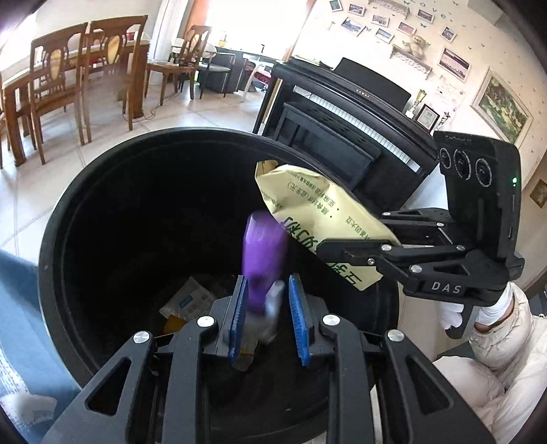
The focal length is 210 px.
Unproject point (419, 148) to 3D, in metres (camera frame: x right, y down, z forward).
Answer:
(0.940, -0.484, 1.087)

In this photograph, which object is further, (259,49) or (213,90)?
(259,49)

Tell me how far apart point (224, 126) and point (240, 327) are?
219.4 cm

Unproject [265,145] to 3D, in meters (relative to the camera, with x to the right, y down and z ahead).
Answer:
(-0.009, -0.084, 0.225)

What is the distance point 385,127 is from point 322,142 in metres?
0.551

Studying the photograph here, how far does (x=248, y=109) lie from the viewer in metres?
2.558

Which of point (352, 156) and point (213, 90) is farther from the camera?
point (213, 90)

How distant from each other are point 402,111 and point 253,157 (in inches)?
56.06

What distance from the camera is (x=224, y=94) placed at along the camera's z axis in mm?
2754

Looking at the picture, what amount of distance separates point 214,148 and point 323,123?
1.480 m

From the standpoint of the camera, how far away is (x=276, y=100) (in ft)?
5.949

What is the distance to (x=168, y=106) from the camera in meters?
1.943

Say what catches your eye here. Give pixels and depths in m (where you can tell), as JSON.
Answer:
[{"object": "purple bottle", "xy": [263, 239]}, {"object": "beige packet", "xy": [308, 205], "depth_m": 0.132}, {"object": "black round trash bin", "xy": [135, 147], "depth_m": 0.150}, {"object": "black digital piano", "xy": [342, 111]}, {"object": "blue cloth", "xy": [17, 309]}]

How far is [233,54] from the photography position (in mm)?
2312

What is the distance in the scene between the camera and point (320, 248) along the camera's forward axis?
132mm

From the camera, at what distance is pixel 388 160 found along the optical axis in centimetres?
139.4

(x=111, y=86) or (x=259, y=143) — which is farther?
(x=111, y=86)

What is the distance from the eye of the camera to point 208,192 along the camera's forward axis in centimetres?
23.2
